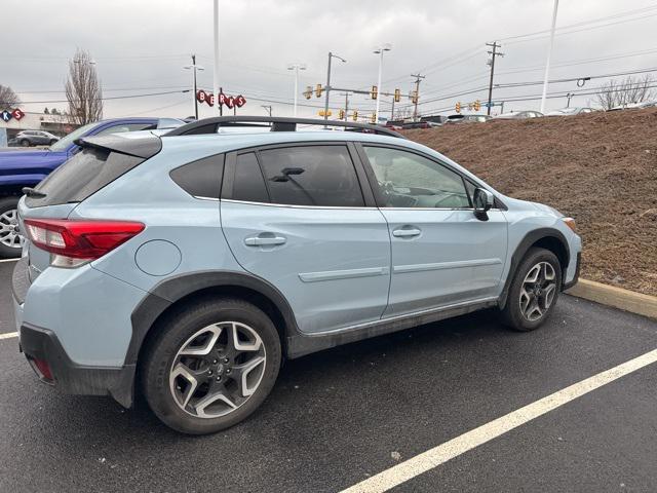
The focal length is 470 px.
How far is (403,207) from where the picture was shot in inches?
128

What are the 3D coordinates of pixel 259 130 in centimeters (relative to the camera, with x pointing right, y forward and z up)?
(-44, 304, 74)

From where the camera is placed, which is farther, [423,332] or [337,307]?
[423,332]

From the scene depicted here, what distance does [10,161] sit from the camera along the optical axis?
5.68m

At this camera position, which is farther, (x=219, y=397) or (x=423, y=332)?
(x=423, y=332)

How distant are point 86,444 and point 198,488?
0.74 m

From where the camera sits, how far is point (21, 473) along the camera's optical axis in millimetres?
2285

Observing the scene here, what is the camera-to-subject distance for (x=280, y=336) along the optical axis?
113 inches

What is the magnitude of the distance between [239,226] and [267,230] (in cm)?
16

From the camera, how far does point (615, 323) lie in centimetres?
449

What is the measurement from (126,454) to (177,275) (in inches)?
38.7

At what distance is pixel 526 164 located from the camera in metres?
9.80

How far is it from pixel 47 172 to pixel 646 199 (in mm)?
8162

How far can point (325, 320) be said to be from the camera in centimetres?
293

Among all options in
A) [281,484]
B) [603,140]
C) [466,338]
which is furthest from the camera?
[603,140]

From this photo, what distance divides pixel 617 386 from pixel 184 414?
287cm

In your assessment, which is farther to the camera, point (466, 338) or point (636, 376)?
point (466, 338)

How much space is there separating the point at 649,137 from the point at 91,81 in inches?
1411

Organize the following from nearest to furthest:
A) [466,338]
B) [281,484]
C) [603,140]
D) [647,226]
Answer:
[281,484]
[466,338]
[647,226]
[603,140]

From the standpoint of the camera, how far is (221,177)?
2617 mm

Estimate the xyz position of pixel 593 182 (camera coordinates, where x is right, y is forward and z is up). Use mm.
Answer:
(4427, 7922, 1070)

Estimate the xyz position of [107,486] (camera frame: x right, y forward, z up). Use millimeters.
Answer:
(-1042, 2236, -1129)

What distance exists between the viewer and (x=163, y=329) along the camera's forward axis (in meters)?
2.41
